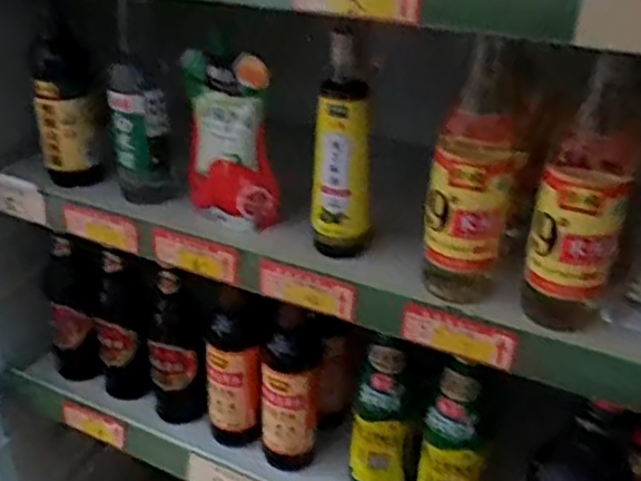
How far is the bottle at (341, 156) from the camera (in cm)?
61.4
